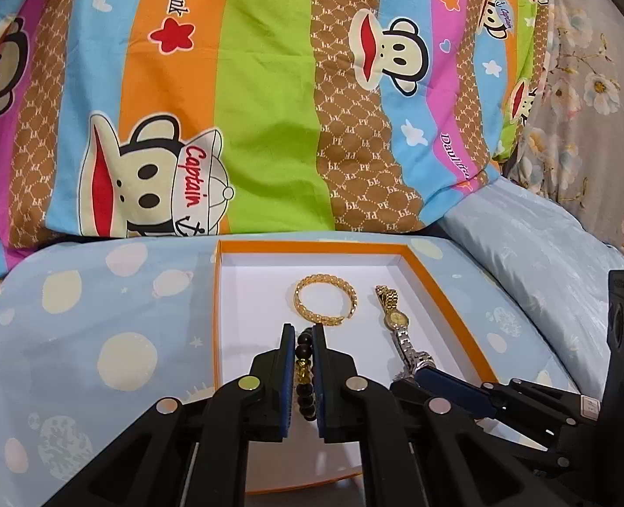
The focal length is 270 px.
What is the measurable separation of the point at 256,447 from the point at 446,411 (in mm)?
124

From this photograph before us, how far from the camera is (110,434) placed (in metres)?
0.105

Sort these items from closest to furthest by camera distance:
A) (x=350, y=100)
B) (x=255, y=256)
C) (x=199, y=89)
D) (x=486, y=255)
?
(x=255, y=256), (x=199, y=89), (x=486, y=255), (x=350, y=100)

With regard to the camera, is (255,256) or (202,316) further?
(255,256)

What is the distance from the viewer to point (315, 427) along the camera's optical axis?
0.489ft

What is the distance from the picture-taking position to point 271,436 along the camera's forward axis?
0.210ft

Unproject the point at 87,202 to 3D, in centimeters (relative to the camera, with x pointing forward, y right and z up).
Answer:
(24.9, -28.1, 6.8)

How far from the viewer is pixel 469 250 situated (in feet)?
1.217

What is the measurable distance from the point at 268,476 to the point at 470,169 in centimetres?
62.4

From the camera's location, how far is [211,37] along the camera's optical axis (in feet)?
0.895

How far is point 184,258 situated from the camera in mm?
245

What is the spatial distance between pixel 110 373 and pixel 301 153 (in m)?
0.345

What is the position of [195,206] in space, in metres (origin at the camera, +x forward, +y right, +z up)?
(0.307, -0.143, 0.059)

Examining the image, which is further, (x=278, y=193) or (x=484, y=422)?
(x=278, y=193)

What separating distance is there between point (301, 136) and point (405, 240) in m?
0.207

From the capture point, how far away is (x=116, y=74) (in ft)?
0.695

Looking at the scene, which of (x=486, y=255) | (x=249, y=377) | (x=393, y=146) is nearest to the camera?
(x=249, y=377)

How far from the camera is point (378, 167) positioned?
41.1 cm

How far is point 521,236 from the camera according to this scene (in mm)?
400

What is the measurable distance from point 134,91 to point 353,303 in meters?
0.357

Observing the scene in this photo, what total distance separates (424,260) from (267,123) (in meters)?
0.274

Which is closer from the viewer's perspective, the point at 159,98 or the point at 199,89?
the point at 159,98

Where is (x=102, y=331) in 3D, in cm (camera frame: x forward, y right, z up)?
(16.0, -16.7, -6.1)
